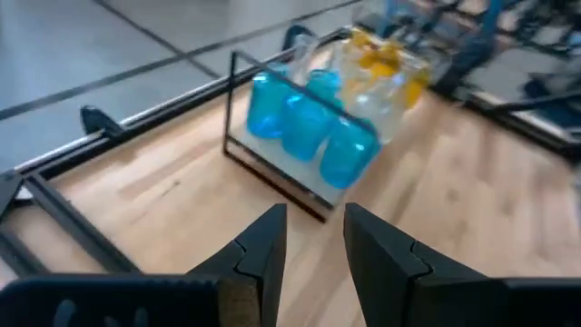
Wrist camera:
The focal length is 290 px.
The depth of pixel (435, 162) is 594 mm.
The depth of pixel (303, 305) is 342 mm.
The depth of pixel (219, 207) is 402 mm.
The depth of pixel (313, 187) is 416 mm.
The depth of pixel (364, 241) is 83 mm.
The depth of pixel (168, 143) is 455 mm.
